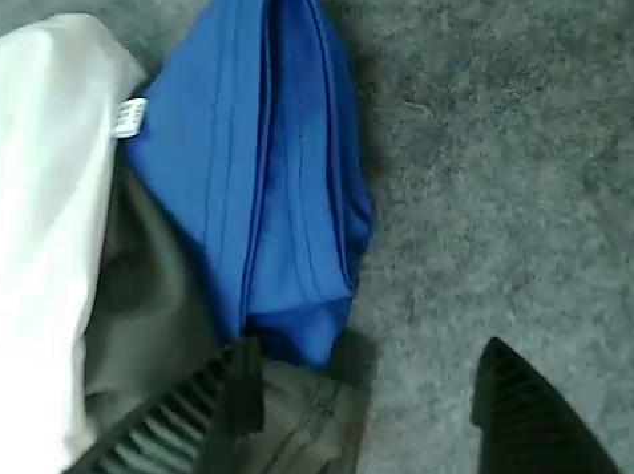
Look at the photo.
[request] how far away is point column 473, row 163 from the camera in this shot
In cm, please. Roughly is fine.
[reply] Estimated at 23 centimetres.
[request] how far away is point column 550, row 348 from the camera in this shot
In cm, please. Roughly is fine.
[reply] Estimated at 23 centimetres.
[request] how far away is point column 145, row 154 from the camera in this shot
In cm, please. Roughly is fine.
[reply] Estimated at 19 centimetres.
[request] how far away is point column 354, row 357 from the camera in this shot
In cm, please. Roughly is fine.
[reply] Estimated at 24 centimetres.
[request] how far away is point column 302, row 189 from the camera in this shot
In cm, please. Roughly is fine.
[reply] Estimated at 18 centimetres.
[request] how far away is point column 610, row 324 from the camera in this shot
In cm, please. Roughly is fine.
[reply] Estimated at 23 centimetres.
